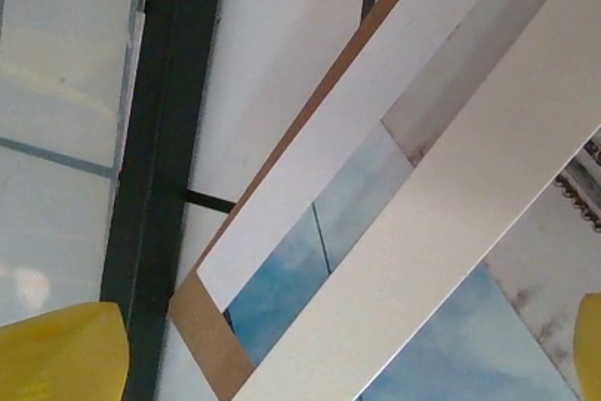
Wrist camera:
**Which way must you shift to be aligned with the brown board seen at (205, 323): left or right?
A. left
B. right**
A

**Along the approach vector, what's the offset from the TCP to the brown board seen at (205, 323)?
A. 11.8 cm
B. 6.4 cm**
B

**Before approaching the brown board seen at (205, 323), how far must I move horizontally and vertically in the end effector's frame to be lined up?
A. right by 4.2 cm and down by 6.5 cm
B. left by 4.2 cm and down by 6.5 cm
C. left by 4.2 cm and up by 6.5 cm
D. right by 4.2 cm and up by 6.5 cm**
B

